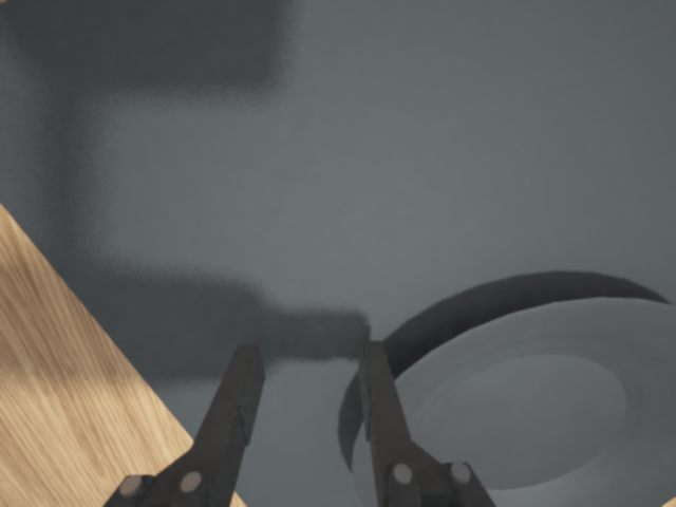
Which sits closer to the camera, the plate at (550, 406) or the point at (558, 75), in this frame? The point at (558, 75)
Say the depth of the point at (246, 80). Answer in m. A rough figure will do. 0.10 meters
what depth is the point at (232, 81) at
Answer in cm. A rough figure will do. 10 centimeters
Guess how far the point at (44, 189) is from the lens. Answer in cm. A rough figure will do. 11 centimeters
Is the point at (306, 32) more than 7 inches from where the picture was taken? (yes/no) No
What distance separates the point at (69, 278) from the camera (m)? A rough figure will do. 0.12 meters
